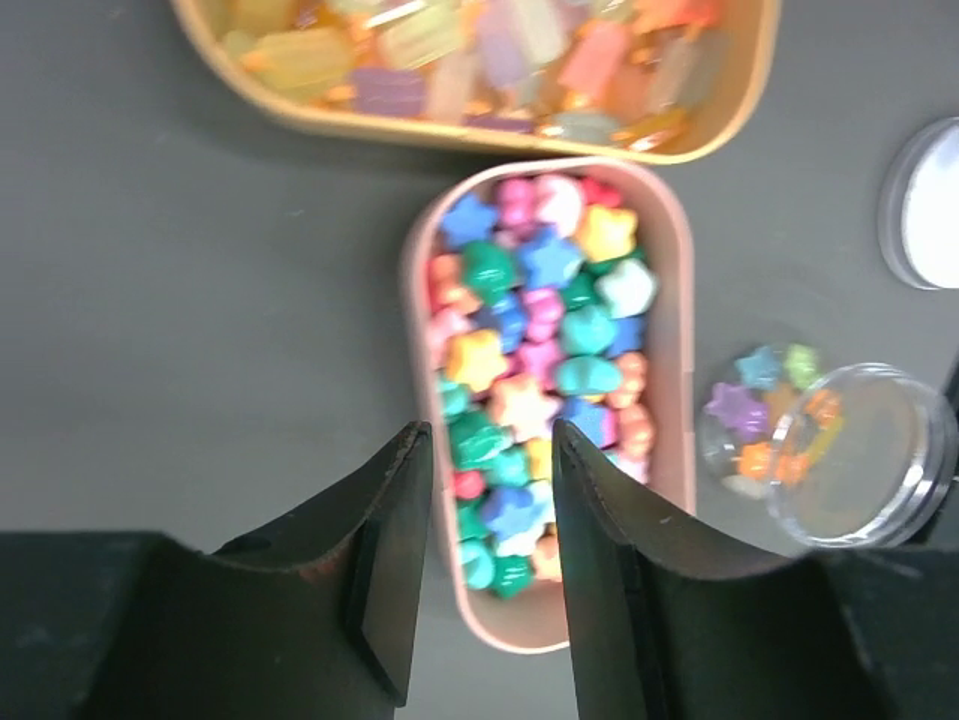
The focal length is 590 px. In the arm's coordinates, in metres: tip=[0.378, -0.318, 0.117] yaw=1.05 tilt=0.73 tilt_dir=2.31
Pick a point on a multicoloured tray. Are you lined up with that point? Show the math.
Multicoloured tray: pixel (483, 438)
Spot straight below the gripper: (444, 379)
Offset right in the image ≈ 0.014 m
Offset up in the image ≈ -0.024 m
Image right, in the arm's axes = (cos(yaw), sin(yaw)) = (cos(1.05), sin(1.05)) = (0.498, 0.867)
Image up, in the arm's axes = (-sin(yaw), cos(yaw)) = (-0.867, 0.498)
Move = offset right · image right + offset up · image up = 0.014 · (0.498, 0.867) + (-0.024) · (-0.867, 0.498) = (0.028, 0.000) m
New position = tip + move = (0.378, -0.318) + (0.028, 0.000) = (0.406, -0.318) m
Length of the move = √(0.028² + 0.000²) = 0.028 m
Lined up (within 0.02 m)? 0.028 ≥ 0.02, so no
